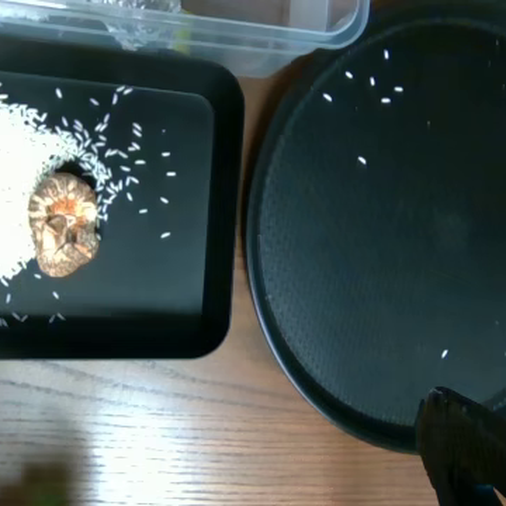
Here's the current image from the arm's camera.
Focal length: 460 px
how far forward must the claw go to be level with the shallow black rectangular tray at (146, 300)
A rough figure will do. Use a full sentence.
Along where the gripper points, the separation between its tips and the shallow black rectangular tray at (146, 300) is 20 cm.
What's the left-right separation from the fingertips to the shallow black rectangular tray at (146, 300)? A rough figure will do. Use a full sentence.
The lateral move that lines the hand up with the shallow black rectangular tray at (146, 300) is 4 cm to the left.
